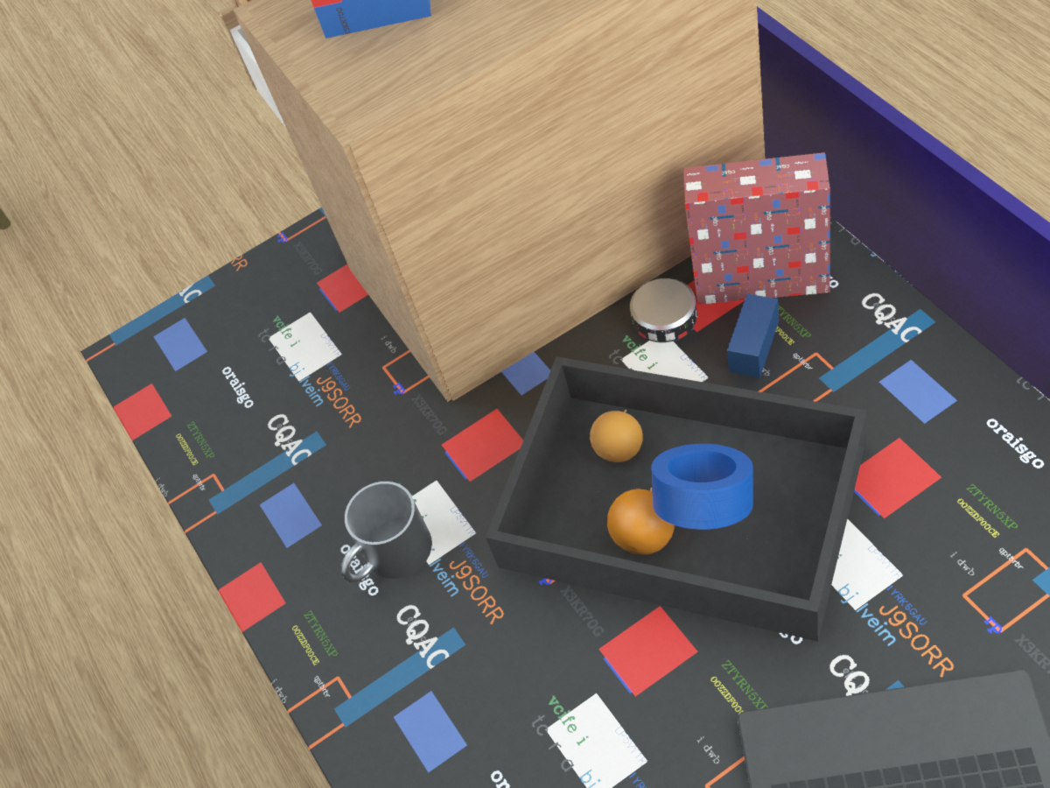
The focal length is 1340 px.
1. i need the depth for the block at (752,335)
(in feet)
5.5 feet.
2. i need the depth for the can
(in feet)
5.7 feet.
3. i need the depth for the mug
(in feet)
5.4 feet.
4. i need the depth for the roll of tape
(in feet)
4.7 feet.
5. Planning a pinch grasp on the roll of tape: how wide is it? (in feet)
0.4 feet.
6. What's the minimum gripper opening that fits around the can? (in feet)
0.3 feet.
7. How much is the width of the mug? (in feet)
0.3 feet.
